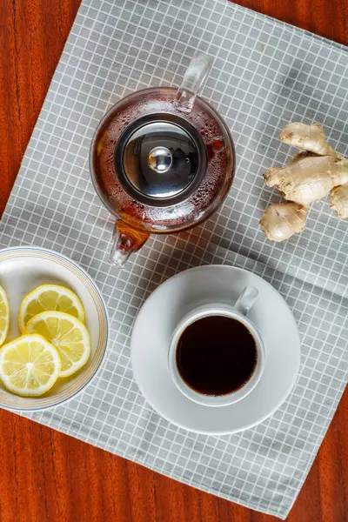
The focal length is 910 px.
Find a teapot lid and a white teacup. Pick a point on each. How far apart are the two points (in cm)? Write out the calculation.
Teapot lid: pixel (160, 159), depth ≈ 77.0 cm
White teacup: pixel (228, 313), depth ≈ 78.6 cm
Difference in the image plane ≈ 14.4 cm
Depth difference = 78.6 - 77.0 = 1.6 cm
Straight-line distance = sqrt(difference in the image plane^2 + depth difference^2) = sqrt(14.4^2 + 1.6^2) = 14.5 cm
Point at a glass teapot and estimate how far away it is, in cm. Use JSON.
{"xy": [161, 160], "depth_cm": 76.9}
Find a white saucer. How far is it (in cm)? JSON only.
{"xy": [170, 317], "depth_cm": 82.8}
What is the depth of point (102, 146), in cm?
80.0
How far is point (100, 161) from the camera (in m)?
0.800
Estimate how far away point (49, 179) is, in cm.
87.2
